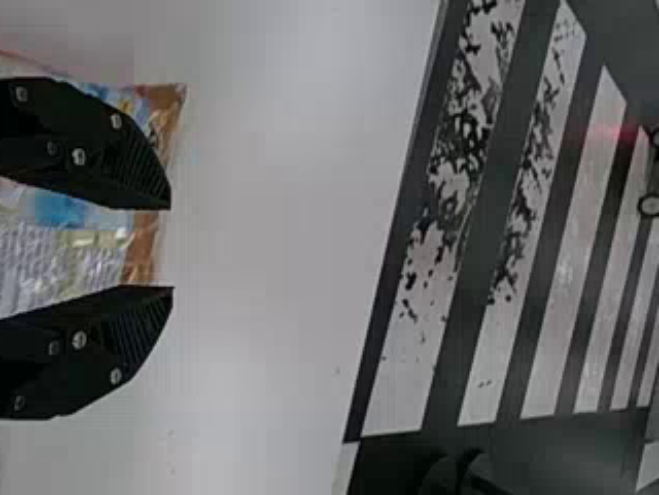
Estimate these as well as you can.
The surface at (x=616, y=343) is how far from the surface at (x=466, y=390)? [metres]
2.416

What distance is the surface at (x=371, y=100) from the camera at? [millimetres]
464

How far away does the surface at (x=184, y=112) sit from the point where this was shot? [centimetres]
33.6

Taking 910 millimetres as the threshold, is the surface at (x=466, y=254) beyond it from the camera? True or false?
True.

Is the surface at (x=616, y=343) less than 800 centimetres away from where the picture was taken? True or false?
True.

